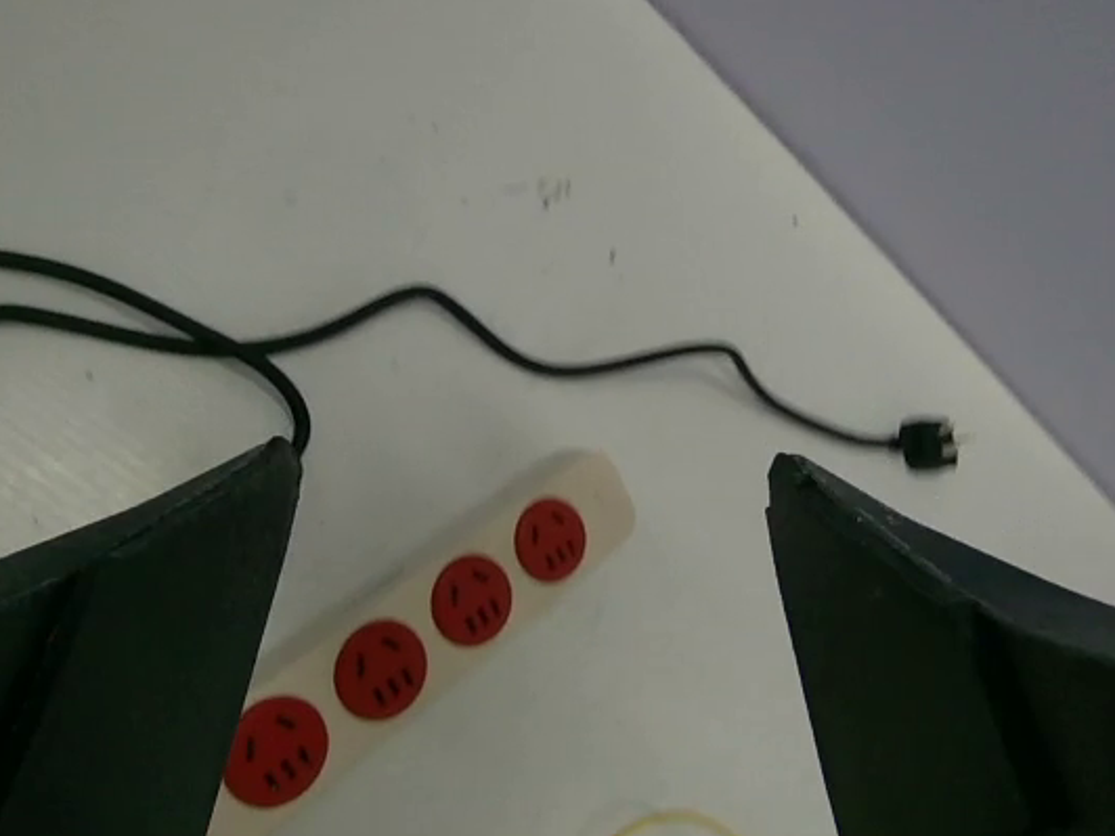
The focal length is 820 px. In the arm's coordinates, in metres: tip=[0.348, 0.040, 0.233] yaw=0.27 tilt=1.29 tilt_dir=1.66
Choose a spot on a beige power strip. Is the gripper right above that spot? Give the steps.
Beige power strip: at (344, 688)
Where the gripper would land: (259, 578)
Gap right in the image ≈ 0.028 m
Gap up in the image ≈ -0.041 m
Image right, in the arm's axes = (cos(yaw), sin(yaw)) = (cos(0.27), sin(0.27)) = (0.964, 0.267)
Image up, in the arm's axes = (-sin(yaw), cos(yaw)) = (-0.267, 0.964)
Move = gap right × image right + gap up × image up = 0.028 × (0.964, 0.267) + (-0.041) × (-0.267, 0.964) = (0.038, -0.032) m
Target = tip + move = (0.348, 0.040) + (0.038, -0.032) = (0.386, 0.008) m
Distance to move = √(0.038² + (-0.032)²) = 0.050 m
Lined up (within 0.02 m)? 0.050 ≥ 0.02, so no
